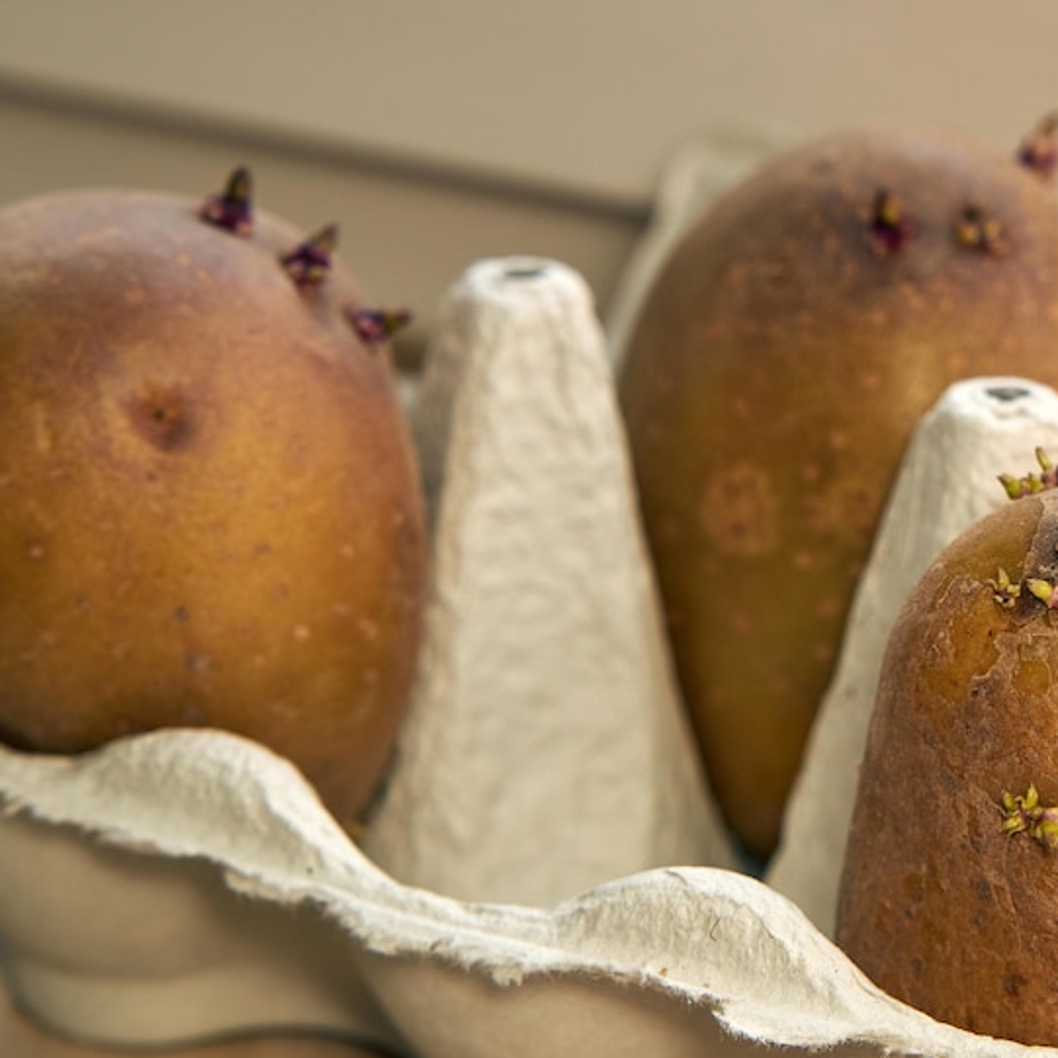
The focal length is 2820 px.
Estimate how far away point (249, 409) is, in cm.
27.0
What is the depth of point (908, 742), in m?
0.241
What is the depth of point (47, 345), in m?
0.266
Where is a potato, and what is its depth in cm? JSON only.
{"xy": [843, 399], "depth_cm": 28.1}
